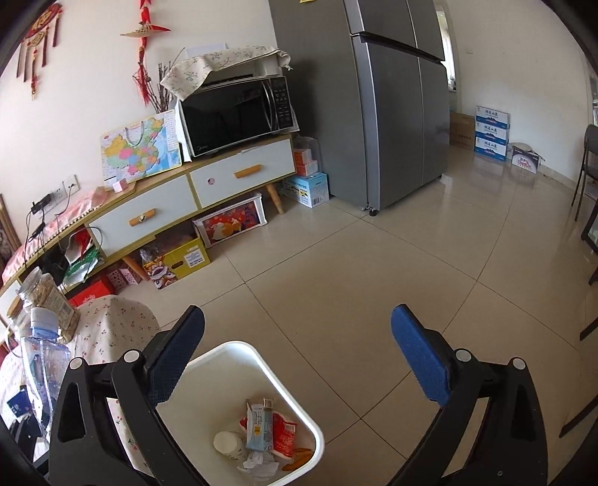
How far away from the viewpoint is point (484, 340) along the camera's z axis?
1.478 feet

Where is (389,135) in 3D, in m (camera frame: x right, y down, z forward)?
(0.378, -0.455, 0.835)

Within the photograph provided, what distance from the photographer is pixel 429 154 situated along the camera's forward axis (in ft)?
3.593

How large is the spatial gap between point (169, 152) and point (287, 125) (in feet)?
1.792

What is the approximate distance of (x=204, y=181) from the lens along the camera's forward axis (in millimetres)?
862

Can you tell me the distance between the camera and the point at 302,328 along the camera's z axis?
62.9 centimetres

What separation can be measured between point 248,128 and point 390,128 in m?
0.586

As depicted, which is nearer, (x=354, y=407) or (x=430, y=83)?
(x=354, y=407)

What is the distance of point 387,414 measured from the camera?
0.384 metres

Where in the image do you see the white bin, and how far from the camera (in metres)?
[246, 347], 0.310 metres

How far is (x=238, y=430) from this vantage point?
36.8 cm

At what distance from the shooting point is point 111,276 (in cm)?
84.3

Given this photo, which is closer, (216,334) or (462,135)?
(216,334)

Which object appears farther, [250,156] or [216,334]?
[250,156]

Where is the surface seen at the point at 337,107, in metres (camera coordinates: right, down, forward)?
(0.168, -0.598, 0.871)

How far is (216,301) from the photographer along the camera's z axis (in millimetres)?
759

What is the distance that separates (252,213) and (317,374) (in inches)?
31.37

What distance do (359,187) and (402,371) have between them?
809mm
